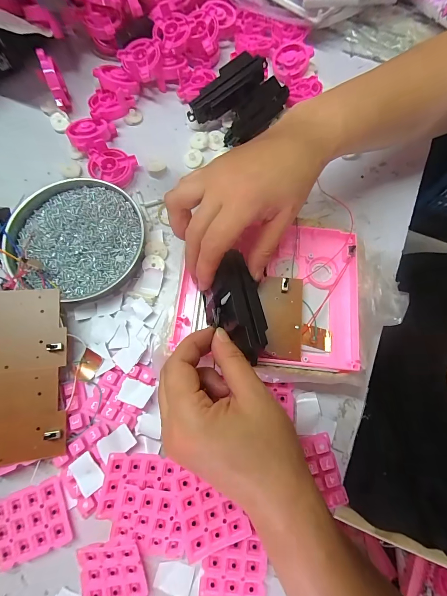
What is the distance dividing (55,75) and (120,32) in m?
0.100

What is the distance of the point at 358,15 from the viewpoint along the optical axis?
396 mm

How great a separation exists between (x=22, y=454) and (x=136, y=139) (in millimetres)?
350

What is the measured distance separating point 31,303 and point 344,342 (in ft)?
0.946

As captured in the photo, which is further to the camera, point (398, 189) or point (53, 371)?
point (398, 189)

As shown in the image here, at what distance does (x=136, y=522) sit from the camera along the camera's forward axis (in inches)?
9.04

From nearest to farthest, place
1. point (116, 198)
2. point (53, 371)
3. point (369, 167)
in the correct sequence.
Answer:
1. point (53, 371)
2. point (116, 198)
3. point (369, 167)

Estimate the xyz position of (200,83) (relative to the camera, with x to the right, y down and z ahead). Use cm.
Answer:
(-2.9, -27.1, 37.0)

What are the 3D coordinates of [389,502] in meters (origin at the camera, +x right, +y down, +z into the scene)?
(0.177, 0.217, 0.304)

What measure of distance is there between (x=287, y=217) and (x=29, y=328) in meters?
0.245

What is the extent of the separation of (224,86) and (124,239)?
0.209 meters

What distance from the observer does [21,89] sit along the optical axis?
0.381 metres

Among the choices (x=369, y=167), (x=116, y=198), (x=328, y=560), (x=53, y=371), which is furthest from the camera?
(x=369, y=167)

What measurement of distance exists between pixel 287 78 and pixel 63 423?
0.468 m

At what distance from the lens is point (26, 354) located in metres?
0.261

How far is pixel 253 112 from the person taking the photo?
1.122 feet

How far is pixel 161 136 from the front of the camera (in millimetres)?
371

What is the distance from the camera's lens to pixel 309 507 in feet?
0.548

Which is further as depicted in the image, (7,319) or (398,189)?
(398,189)

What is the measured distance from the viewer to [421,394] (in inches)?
14.35

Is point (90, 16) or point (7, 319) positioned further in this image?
point (90, 16)

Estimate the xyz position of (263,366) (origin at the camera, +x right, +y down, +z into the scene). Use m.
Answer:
(0.035, 0.059, 0.250)

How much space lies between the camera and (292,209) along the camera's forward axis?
8.94 inches
